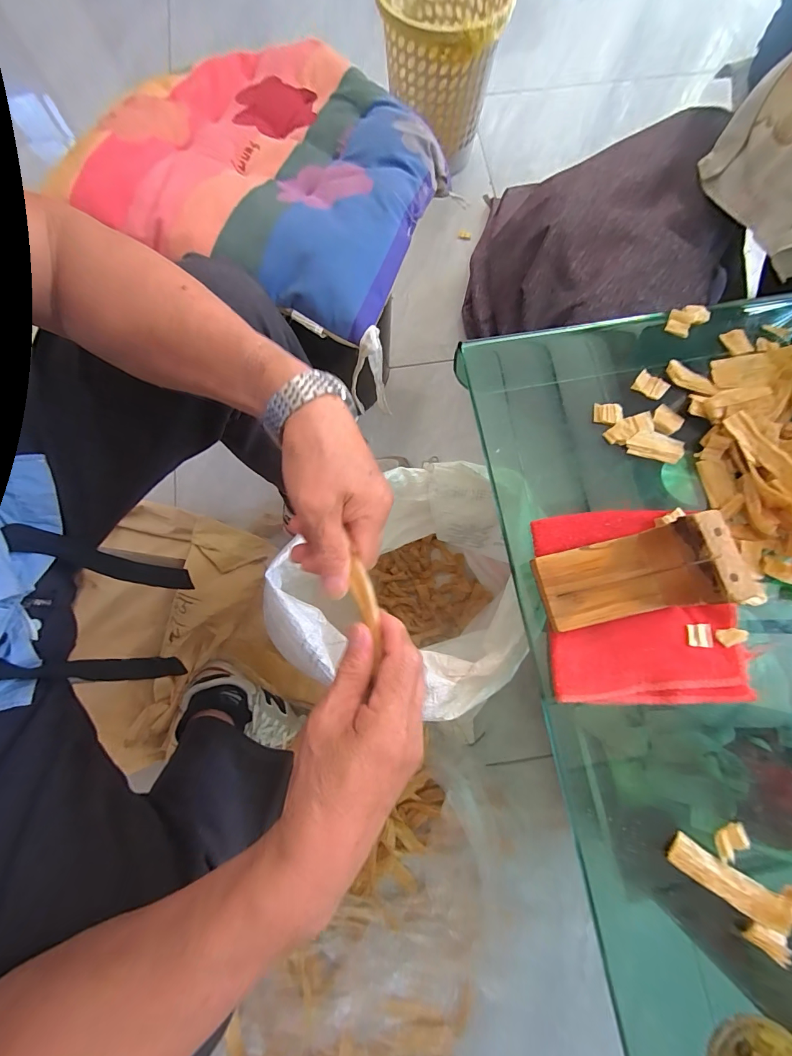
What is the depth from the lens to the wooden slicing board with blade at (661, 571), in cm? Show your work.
Opposite edges: (538, 586), (743, 555)
Real span across the line of sight ≈ 14.8 cm
Apparent span = sqrt((743 - 538)^2 + (586 - 555)^2) = 207 px
Focal length ≈ 400 px
Distance from the camera = focal length * real span / apparent span = 400 * 14.8 / 207 = 28.6 cm
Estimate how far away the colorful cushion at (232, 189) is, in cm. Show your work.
Opposite edges: (81, 140), (389, 299)
Real span across the line of sight ≈ 39.8 cm
Apparent span = sqrt((389 - 81)^2 + (299 - 140)^2) = 347 px
Distance from the camera = focal length * real span / apparent span = 400 * 39.8 / 347 = 45.9 cm
